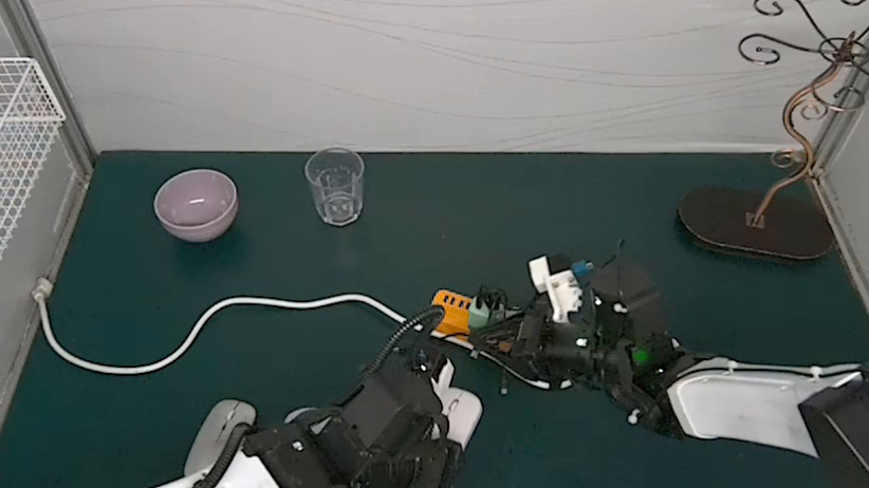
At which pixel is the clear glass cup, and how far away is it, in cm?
(336, 174), 116.0 cm
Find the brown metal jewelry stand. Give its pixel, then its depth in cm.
(793, 217), 111.8 cm
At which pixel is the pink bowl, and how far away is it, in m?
(198, 206), 1.130 m
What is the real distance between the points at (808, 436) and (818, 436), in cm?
1.5
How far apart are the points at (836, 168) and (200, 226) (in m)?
0.996
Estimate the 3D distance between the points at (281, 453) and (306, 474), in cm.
2.5
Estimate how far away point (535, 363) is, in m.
0.813
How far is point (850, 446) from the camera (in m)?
0.495
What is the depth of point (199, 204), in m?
1.133
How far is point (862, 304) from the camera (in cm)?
108.6
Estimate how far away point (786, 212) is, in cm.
112.5
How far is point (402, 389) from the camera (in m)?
0.627
